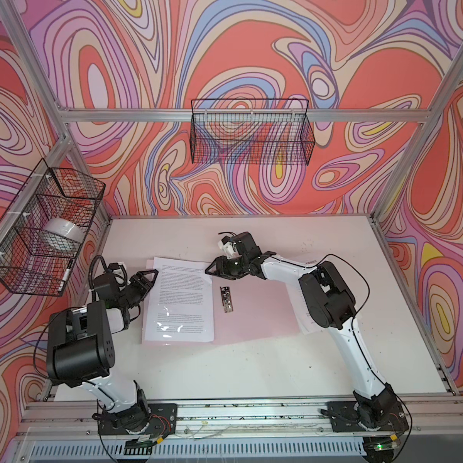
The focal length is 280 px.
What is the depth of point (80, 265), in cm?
76.6
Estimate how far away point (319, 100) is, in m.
0.924
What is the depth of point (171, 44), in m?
0.803
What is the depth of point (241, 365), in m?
0.843
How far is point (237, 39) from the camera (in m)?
0.798
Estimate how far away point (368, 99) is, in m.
0.928
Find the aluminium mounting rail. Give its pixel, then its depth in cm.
(41, 419), 75.5 cm
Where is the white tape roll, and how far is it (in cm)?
(63, 234), 74.4 cm
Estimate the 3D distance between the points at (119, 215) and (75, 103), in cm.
48.2
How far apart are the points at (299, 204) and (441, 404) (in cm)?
81.7
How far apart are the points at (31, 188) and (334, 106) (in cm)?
95.6
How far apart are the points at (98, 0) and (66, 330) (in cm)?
81.4
